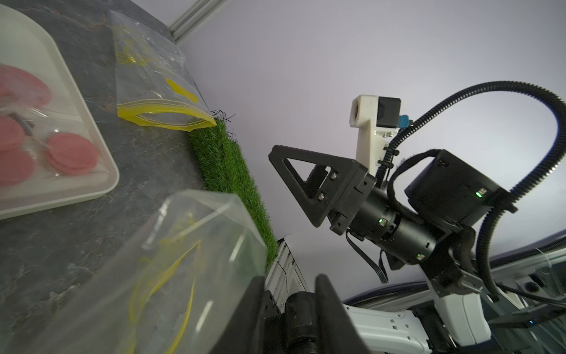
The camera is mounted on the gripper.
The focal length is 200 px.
Q: Can you tell me how I should move the hand, sideways, vertically and forward or back, to get to the ziploc bag seen at (158, 97)?
A: 219 mm to the left, 44 mm up, 300 mm forward
